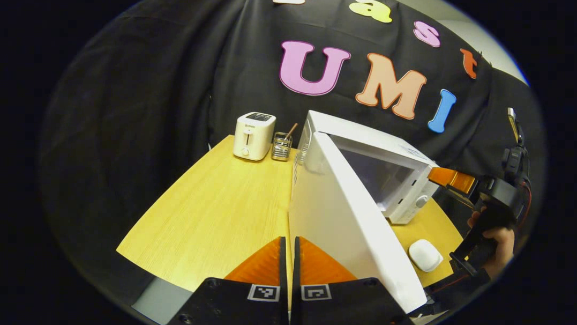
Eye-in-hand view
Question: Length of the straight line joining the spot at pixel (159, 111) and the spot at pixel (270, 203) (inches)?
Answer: It comes to 20.7 inches.

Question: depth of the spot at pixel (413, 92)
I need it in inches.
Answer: I'd say 24.1 inches.

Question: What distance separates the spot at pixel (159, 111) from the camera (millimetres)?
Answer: That's 458 millimetres.

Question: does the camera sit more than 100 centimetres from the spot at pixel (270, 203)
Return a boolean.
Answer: false

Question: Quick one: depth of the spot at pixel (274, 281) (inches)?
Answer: Its depth is about 3.0 inches.

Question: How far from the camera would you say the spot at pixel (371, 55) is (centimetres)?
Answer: Roughly 56.7 centimetres.

